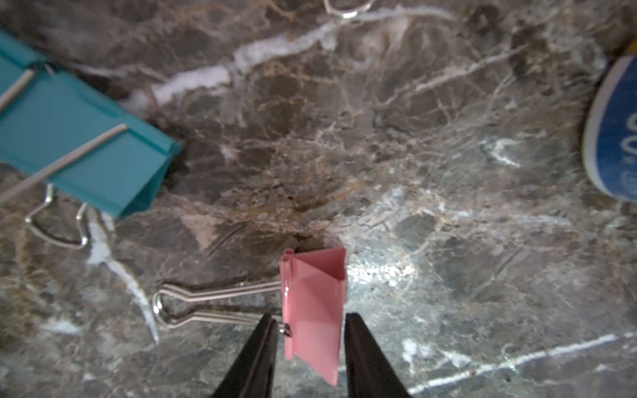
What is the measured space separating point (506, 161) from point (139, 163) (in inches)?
4.90

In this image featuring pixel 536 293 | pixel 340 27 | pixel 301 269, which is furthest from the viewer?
pixel 536 293

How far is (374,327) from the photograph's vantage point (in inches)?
4.28

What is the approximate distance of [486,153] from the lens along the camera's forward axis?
0.267ft

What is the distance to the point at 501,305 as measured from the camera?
0.357 feet

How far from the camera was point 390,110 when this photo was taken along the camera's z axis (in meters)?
0.07

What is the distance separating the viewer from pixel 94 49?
0.06m

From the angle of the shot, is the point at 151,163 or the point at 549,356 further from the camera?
the point at 549,356

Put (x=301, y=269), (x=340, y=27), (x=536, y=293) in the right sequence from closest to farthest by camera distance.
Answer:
(x=340, y=27), (x=301, y=269), (x=536, y=293)

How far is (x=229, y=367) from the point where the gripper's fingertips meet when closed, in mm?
53

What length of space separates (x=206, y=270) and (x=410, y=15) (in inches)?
4.28

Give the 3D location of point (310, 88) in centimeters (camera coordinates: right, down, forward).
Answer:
(0.0, -3.2, 7.0)

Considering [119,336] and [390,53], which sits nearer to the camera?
[390,53]

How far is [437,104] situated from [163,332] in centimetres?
14.1

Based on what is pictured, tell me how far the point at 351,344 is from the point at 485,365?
0.10m

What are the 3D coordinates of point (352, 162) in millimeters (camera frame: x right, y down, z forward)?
(15, -12, 79)

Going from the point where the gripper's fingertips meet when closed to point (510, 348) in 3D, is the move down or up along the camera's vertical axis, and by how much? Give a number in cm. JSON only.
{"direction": "down", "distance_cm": 2.6}

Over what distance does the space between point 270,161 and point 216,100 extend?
2.4 centimetres

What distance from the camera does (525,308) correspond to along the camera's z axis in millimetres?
111

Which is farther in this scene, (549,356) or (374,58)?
(549,356)

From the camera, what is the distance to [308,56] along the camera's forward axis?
0.07 meters

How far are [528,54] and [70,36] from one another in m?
0.14

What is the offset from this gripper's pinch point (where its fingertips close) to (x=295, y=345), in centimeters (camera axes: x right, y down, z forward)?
(-0.7, 1.2, 0.6)

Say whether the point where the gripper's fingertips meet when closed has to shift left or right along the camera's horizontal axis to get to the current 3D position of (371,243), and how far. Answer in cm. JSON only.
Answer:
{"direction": "right", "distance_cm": 2.5}

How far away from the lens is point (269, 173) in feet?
0.26

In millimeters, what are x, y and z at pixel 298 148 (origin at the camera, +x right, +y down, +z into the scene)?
(-4, -16, 76)

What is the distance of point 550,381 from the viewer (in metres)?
0.13
